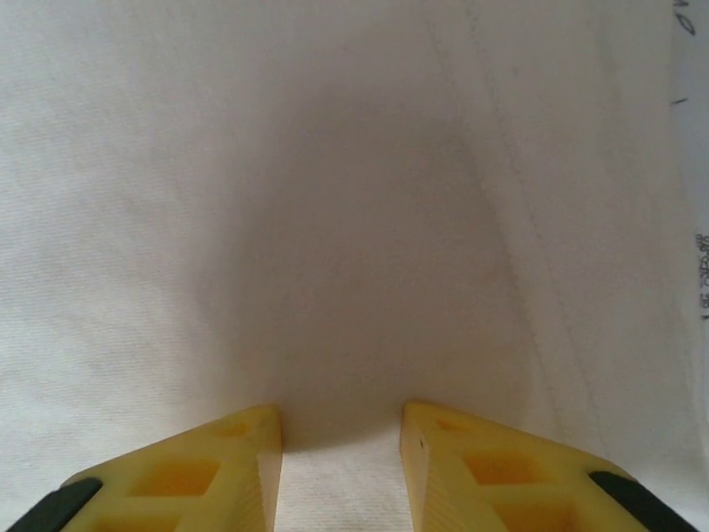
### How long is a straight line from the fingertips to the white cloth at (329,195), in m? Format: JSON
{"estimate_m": 0.047}

